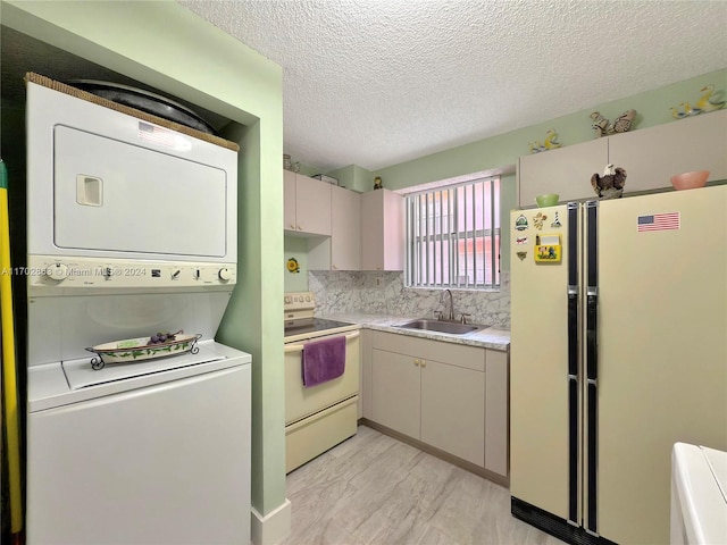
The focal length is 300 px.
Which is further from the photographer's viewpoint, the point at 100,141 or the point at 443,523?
the point at 443,523

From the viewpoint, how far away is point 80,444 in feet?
3.13

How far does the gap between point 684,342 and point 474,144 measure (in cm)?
189

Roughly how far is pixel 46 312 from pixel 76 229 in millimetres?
322

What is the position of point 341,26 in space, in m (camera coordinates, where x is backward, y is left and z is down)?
(-1.31, 0.10, -1.09)

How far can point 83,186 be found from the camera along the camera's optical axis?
103 cm

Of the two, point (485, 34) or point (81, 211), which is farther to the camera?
point (485, 34)

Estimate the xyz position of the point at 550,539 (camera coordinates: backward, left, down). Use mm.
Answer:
(-1505, -946, 1355)

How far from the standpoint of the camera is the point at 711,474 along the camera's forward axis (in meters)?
0.88

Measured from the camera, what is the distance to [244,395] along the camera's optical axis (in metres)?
1.37

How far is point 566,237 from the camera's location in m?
1.48

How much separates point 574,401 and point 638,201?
978 mm

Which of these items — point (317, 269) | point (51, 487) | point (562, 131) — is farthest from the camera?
point (317, 269)

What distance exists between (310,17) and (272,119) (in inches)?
18.2

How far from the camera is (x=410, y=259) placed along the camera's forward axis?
312cm

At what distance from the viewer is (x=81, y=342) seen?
1.18m

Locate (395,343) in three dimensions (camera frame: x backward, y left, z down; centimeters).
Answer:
(-238, -26, 57)

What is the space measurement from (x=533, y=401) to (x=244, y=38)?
2.30 m

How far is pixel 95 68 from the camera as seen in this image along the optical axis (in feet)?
4.20

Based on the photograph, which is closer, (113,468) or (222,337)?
(113,468)

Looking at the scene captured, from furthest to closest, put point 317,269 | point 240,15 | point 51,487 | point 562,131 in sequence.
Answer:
point 317,269 → point 562,131 → point 240,15 → point 51,487

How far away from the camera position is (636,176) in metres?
1.71

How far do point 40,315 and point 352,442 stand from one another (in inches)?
81.6
